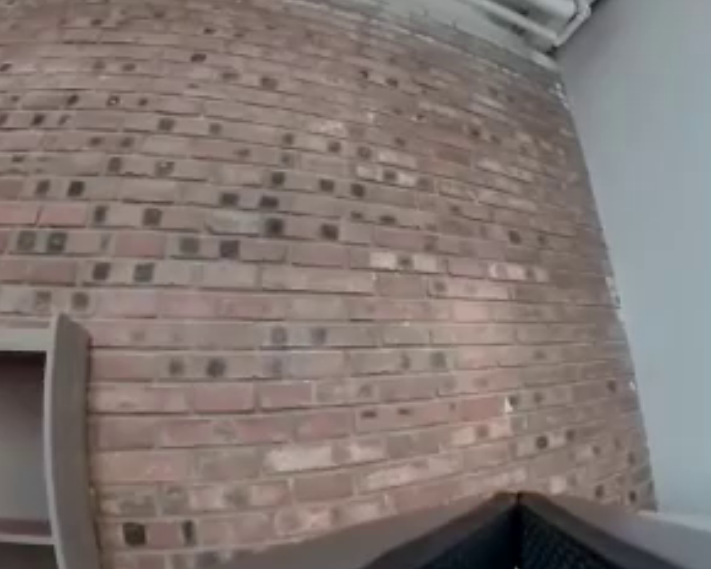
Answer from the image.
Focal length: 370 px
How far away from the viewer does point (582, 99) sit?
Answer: 128.1 centimetres.
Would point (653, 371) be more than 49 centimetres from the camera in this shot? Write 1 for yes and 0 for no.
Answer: 1
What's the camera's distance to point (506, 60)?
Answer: 133.2 centimetres.
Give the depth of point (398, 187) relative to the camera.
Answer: 97.1 centimetres.
